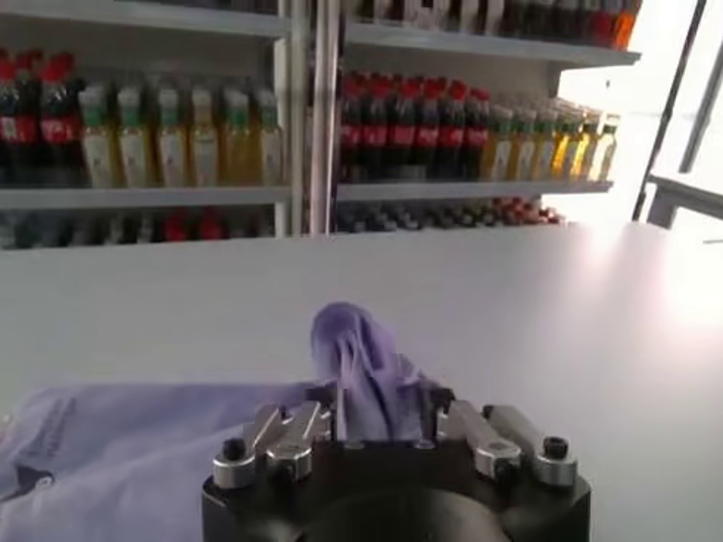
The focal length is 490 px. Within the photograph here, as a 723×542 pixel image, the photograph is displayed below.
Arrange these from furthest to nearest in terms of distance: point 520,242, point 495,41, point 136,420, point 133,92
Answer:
point 495,41, point 133,92, point 520,242, point 136,420

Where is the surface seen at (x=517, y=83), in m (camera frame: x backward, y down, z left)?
(-1.652, -0.631, -0.525)

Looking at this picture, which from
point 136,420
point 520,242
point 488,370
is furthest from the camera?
point 520,242

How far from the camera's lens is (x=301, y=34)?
3.383ft

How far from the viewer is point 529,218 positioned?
1496mm

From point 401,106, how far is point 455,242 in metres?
0.623

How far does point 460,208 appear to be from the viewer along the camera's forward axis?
5.183ft

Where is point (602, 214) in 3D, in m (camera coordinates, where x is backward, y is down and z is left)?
(-1.914, -0.220, -0.941)

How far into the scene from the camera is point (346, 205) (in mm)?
1451

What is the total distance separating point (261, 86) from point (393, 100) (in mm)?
350

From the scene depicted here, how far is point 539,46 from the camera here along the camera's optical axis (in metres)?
1.243

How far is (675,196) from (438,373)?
119.6 centimetres

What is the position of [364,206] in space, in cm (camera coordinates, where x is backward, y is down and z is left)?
(-145.9, -19.1, -0.8)

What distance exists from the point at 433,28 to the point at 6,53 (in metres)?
0.987

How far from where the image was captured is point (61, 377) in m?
0.357

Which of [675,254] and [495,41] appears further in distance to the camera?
[495,41]

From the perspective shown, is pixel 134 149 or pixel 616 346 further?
pixel 134 149

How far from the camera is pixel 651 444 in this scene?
1.152ft

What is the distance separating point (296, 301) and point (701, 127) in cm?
268.1

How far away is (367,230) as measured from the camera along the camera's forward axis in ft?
4.550

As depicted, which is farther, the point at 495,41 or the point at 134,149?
the point at 495,41

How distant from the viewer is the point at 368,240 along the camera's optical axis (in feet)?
2.188

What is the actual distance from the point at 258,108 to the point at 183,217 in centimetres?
34.2
